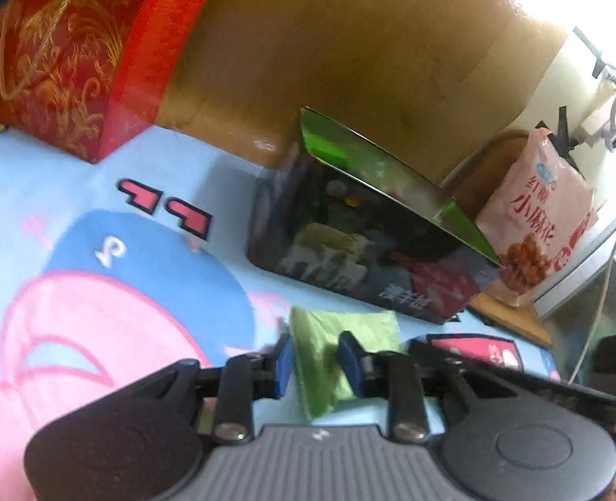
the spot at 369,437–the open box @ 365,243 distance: 14.3 cm
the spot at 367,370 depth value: 10.1 cm
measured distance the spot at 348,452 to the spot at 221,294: 13.0 cm
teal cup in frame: no
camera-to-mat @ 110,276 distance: 13.4 cm
